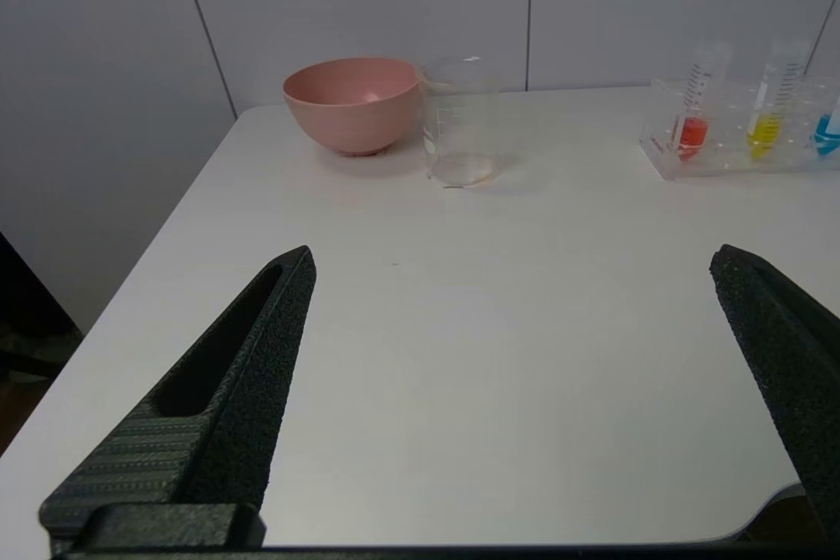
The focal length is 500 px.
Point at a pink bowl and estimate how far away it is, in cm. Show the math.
Pixel: (369, 117)
Opposite edges: (290, 109), (418, 104)
Size in pixels = sqrt((418 - 290)^2 + (109 - 104)^2) = 128 px
Real size: about 12.9 cm
Depth = focal length * real size / size in pixels = 500 * 12.9 / 128 = 50.4 cm
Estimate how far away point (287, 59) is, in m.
0.644
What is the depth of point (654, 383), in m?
0.323
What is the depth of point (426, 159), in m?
0.529
